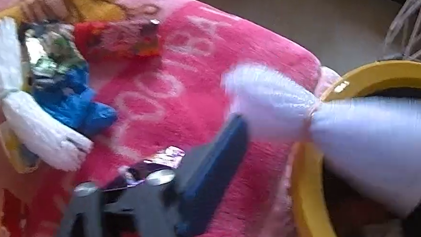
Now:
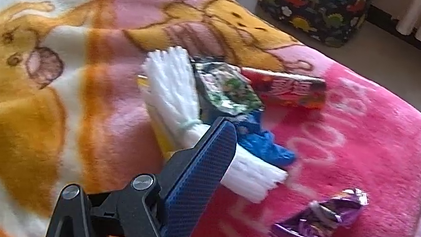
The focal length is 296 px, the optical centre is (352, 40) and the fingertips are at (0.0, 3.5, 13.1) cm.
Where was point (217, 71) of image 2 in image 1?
[47, 34]
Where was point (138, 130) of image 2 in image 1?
out of view
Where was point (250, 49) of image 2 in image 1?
[96, 4]
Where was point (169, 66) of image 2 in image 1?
out of view
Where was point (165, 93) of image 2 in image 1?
out of view
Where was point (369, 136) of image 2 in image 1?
[213, 79]
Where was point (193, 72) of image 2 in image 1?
[18, 40]
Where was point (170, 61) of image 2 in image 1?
out of view
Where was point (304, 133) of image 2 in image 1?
[136, 86]
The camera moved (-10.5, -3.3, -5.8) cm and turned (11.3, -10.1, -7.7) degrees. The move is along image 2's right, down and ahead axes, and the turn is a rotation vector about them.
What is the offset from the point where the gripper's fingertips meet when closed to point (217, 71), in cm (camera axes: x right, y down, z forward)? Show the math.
In image 1: (47, 34)
Lens distortion: too large to triangulate
Depth ≈ 24.7 cm
Right of the camera ≈ -12.2 cm
Down from the camera ≈ 2.8 cm
From the fingertips = (right, down, depth) - fingertips = (-12.2, 2.8, 24.7) - (0.0, 3.5, 13.1) = (-12.2, -0.7, 11.6) cm
Would the fingertips close on that exact spot? no
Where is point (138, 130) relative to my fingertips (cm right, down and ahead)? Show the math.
In image 1: out of view, so can't triangulate
Depth ≈ 19.2 cm
Right of the camera ≈ -17.9 cm
Down from the camera ≈ 7.6 cm
From the fingertips = (right, down, depth) - fingertips = (-17.9, 7.6, 19.2) - (0.0, 3.5, 13.1) = (-17.9, 4.1, 6.1) cm
Would the fingertips close on that exact spot? no
